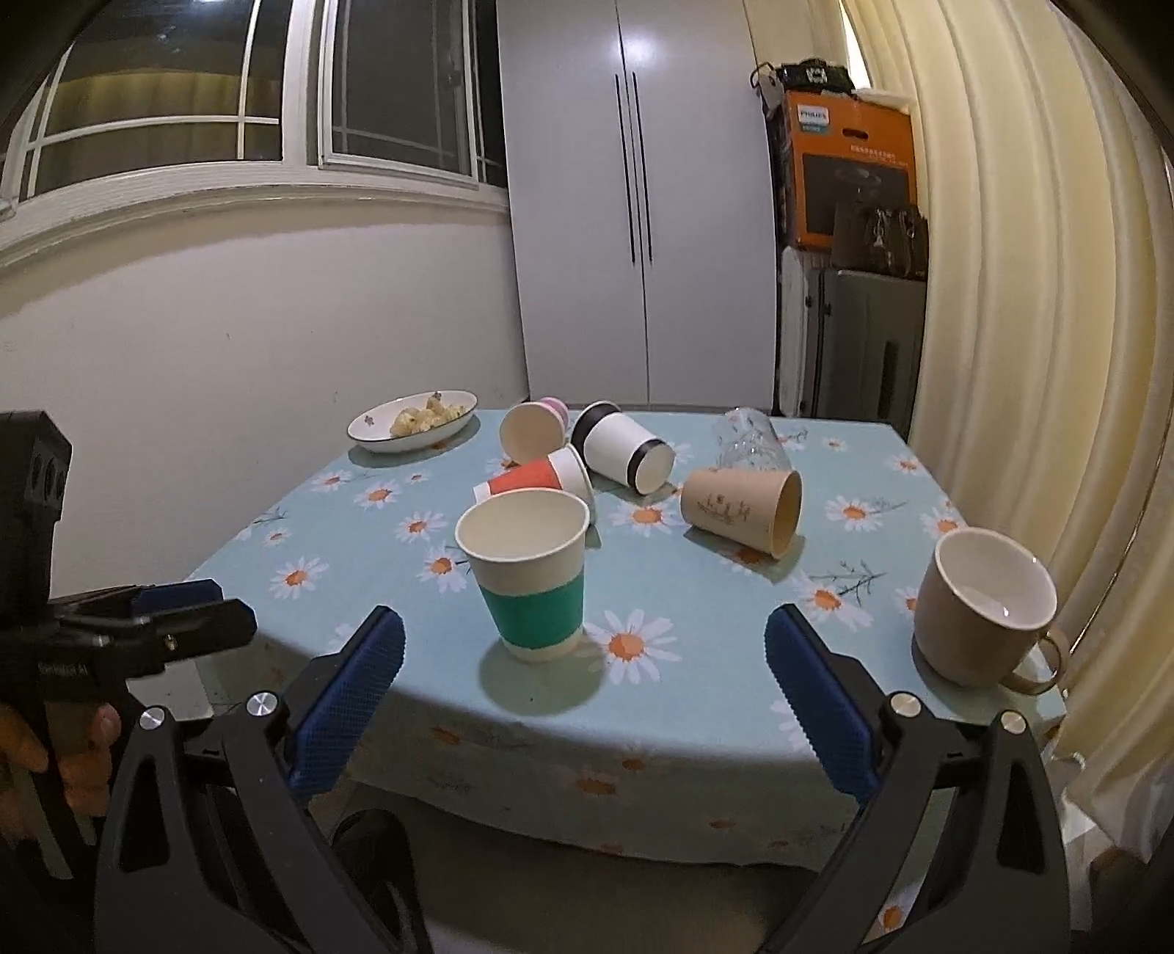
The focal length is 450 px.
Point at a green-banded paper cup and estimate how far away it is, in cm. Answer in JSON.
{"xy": [536, 614], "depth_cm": 24.3}
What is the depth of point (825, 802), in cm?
19.3
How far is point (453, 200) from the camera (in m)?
1.193
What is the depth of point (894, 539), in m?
0.332
